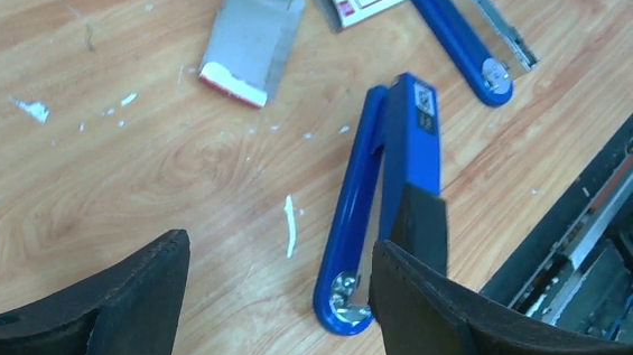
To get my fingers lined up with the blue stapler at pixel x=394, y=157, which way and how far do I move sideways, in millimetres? I'd say 58 mm right.
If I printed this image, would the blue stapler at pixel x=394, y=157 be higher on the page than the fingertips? Yes.
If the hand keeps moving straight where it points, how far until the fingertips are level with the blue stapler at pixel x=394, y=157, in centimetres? 8.0 cm more.
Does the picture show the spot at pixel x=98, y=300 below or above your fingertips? The spot at pixel x=98, y=300 appears below the fingertips in the picture.
